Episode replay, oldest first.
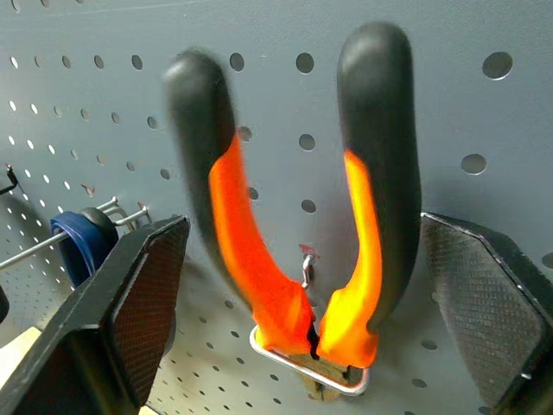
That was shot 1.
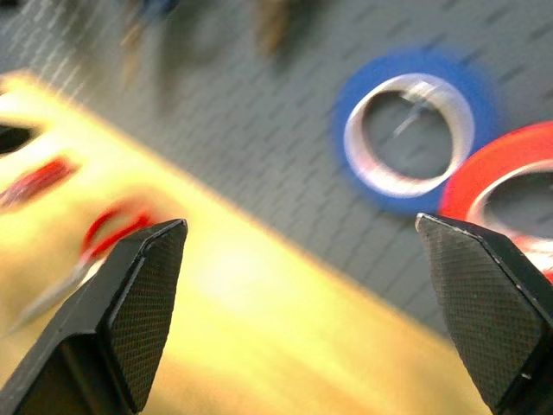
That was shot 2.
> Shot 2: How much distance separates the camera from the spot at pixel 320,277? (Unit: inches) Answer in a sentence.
It's 14.5 inches away.
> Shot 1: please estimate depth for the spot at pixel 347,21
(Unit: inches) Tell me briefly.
Around 3.6 inches.
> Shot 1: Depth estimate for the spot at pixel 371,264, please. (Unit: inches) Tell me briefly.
Roughly 2.9 inches from the viewpoint.
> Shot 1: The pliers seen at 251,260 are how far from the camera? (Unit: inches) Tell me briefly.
3.1 inches.
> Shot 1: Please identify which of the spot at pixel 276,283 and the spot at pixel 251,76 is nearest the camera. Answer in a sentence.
That would be the spot at pixel 276,283.
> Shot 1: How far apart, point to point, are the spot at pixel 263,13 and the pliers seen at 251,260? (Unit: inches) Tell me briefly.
2.9 inches or so.
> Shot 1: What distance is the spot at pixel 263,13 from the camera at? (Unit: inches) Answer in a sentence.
The spot at pixel 263,13 sits about 4.0 inches away.
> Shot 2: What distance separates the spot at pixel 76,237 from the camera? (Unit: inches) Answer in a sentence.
I'd estimate 15.1 inches.
